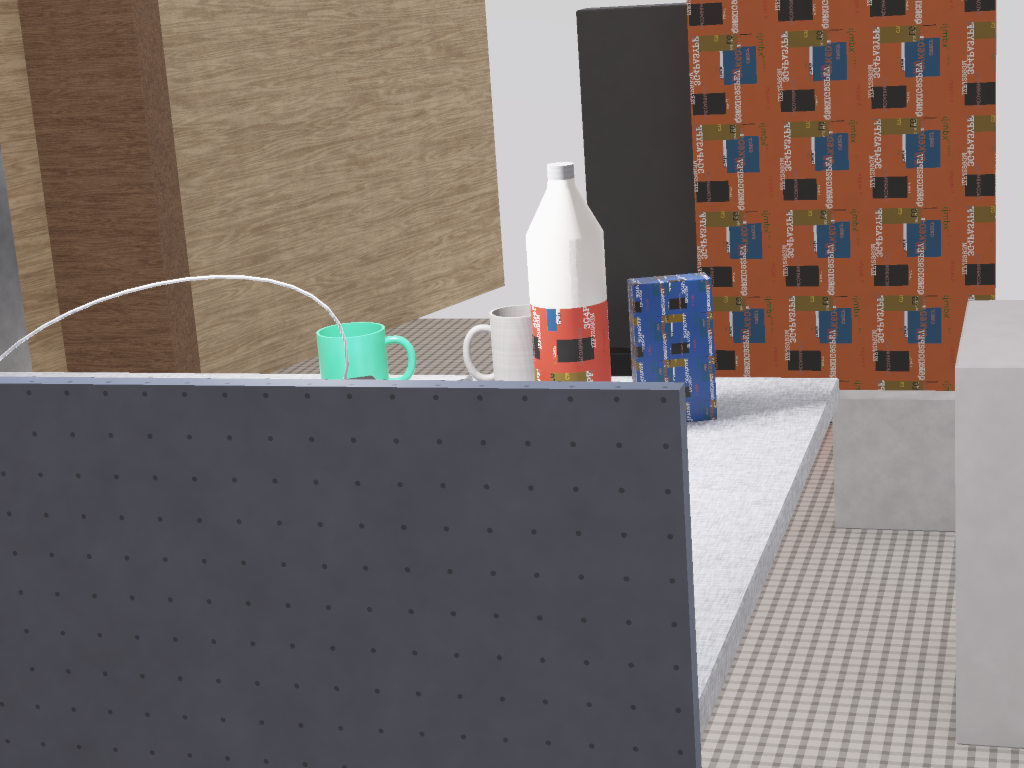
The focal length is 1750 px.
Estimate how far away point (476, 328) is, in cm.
218.2
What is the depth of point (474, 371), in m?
2.195
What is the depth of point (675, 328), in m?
2.013
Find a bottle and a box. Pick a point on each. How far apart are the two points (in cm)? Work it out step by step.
Bottle: pixel (567, 285), depth ≈ 195.3 cm
Box: pixel (675, 337), depth ≈ 201.6 cm
Gap across the image ≈ 13.8 cm
Depth gap = 201.6 - 195.3 = 6.3 cm
Distance = sqrt(gap across the image^2 + depth gap^2) = sqrt(13.8^2 + 6.3^2) = 15.2 cm
